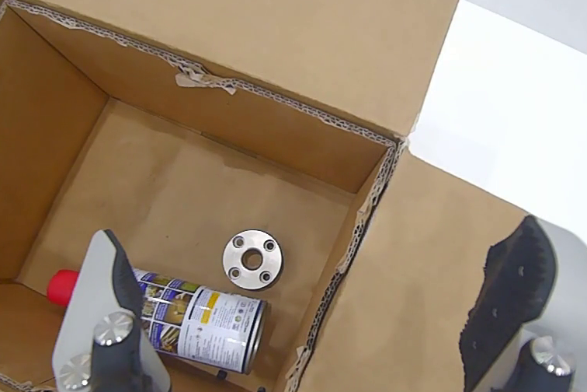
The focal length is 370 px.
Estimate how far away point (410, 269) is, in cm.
22.6
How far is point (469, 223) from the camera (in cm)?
23.1
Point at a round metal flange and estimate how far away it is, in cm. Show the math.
Position in the image: (251, 257)
Edge pixels: (223, 259), (283, 259)
Size in pixels = 283 - 223 = 60 px
Real size: about 5.7 cm
Distance from the camera = focal length * real size / size in pixels = 370 * 5.7 / 60 = 35.1 cm
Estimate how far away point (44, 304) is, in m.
0.349
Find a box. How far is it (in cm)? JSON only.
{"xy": [182, 69], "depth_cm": 24.9}
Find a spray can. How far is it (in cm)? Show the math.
Position in the image: (192, 323)
Edge pixels: (183, 360), (202, 285)
Size in pixels = sqrt((202 - 183)^2 + (360 - 285)^2) = 77 px
Real size: about 6.3 cm
Distance from the camera = focal length * real size / size in pixels = 370 * 6.3 / 77 = 30.3 cm
